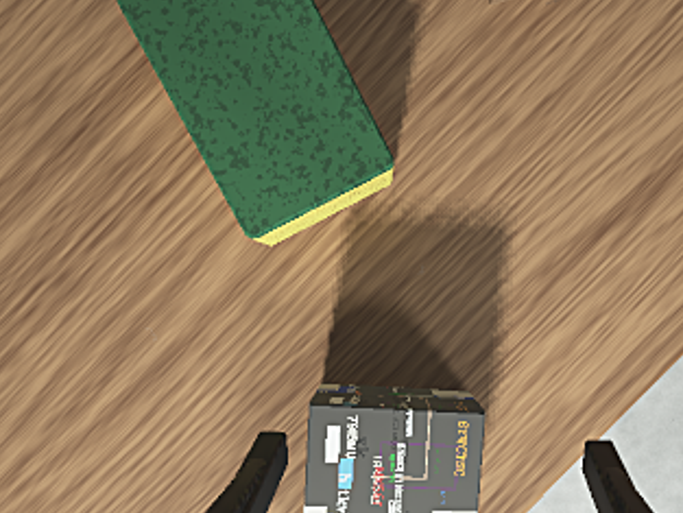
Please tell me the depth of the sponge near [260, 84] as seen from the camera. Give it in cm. around 23.6cm
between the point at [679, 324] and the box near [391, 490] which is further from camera the point at [679, 324]
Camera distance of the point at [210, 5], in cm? around 23.8cm
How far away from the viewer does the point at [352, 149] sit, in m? around 0.233m
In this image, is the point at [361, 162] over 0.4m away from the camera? no
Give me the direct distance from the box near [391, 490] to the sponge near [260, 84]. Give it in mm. around 144mm
